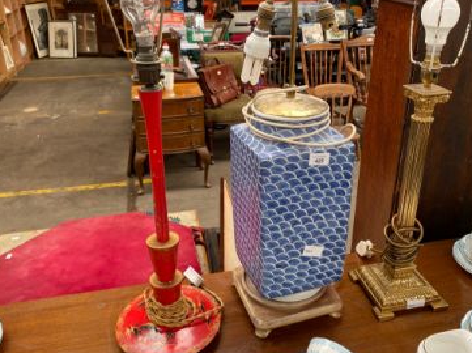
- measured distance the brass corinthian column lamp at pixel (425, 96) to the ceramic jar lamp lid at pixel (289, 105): 0.196 m.
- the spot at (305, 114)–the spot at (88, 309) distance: 0.460 m.
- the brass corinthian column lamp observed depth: 0.993 m.
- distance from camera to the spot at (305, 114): 0.973 m.
